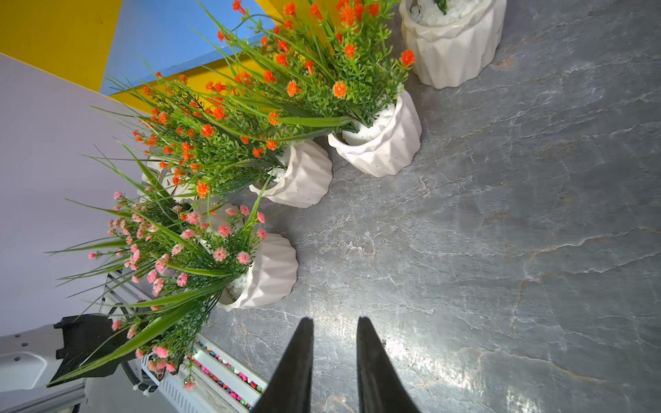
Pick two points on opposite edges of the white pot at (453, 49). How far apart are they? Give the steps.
Physical size ≈ 8.7 cm
Edges: (406, 44), (498, 44)
Size in pixels = 498 - 406 = 92 px
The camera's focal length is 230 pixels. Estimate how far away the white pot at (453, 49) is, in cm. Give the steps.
Depth = focal length * physical size / size in pixels = 230 * 8.7 / 92 = 21.7 cm
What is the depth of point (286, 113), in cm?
18.0
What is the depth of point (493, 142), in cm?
23.2
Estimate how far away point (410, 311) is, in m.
0.25
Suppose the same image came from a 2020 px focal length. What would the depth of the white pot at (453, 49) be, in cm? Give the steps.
Depth = focal length * physical size / size in pixels = 2020 * 8.7 / 92 = 191.0 cm
